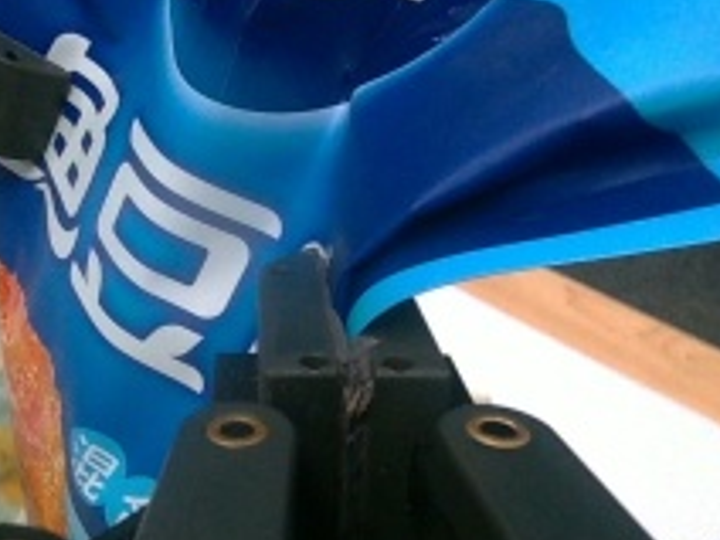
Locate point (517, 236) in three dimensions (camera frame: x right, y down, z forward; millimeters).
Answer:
(17, -4, 87)

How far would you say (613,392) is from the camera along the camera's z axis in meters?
0.408

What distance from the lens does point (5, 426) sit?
0.245 metres

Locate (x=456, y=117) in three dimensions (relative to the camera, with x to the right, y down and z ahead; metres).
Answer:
(0.011, -0.018, 0.089)

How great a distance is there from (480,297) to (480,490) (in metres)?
0.420

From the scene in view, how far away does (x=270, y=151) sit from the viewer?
0.104 metres

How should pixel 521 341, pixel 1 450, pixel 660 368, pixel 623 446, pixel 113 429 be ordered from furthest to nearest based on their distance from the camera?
pixel 660 368
pixel 521 341
pixel 623 446
pixel 1 450
pixel 113 429

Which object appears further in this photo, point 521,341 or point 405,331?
point 521,341

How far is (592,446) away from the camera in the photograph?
1.236 feet

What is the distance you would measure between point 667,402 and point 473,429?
368 millimetres

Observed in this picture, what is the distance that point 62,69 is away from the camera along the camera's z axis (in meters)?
0.135

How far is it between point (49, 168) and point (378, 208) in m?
0.083

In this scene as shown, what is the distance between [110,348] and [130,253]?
18 millimetres

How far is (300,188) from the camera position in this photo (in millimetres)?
103

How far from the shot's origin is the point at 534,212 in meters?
0.087

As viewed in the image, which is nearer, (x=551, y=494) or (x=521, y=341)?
(x=551, y=494)

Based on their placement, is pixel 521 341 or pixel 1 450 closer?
pixel 1 450

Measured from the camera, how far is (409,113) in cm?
9.2

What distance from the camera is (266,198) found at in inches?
4.18

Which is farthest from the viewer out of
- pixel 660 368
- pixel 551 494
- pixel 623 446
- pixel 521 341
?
pixel 660 368

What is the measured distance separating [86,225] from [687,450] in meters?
0.339

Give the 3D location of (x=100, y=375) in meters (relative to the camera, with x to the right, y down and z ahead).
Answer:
(-0.048, 0.019, 0.130)
